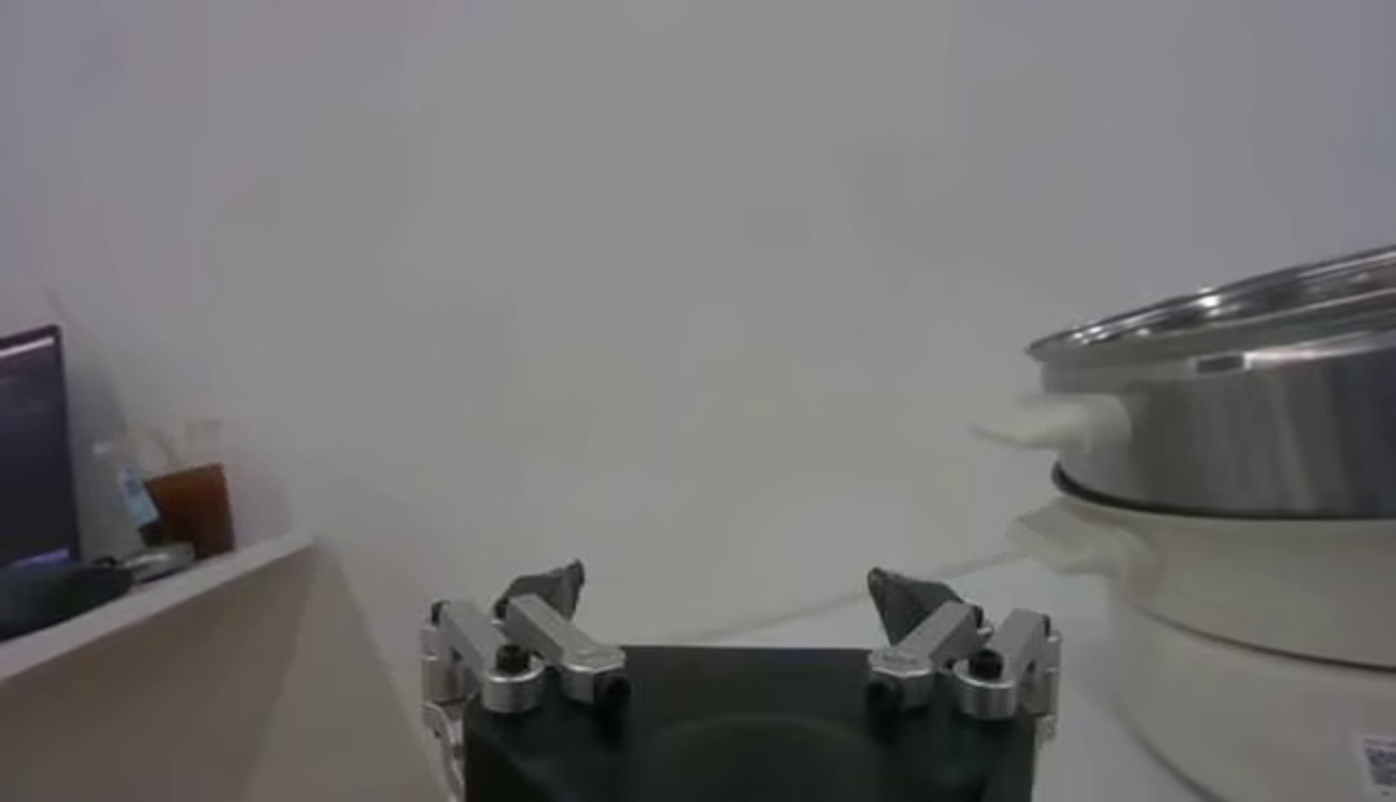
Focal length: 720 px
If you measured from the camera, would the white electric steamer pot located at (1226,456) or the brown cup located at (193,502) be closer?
white electric steamer pot
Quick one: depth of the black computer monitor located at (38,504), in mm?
651
